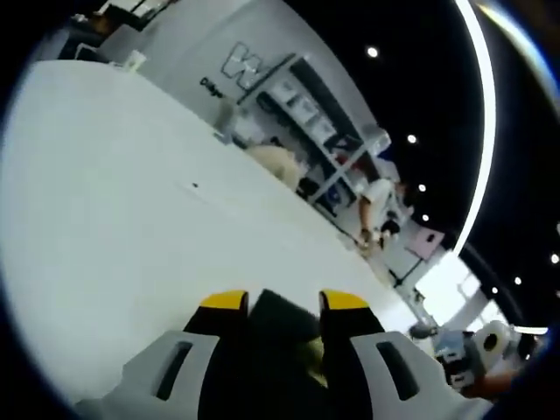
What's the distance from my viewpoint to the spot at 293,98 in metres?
1.88 m.
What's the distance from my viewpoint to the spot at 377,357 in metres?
0.04 m.
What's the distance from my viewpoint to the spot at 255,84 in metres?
2.03 m.
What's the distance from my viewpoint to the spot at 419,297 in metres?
2.77 m.
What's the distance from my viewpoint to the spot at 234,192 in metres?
0.35 m.
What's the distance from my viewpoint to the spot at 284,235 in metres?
0.37 m.
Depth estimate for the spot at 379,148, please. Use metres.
2.63 m.
